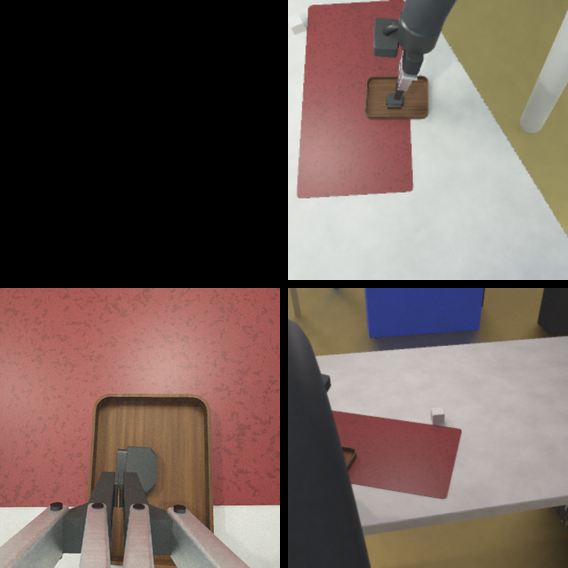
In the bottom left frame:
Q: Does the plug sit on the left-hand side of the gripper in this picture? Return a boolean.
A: false
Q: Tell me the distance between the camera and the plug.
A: Roughly 18 cm from the viewpoint.
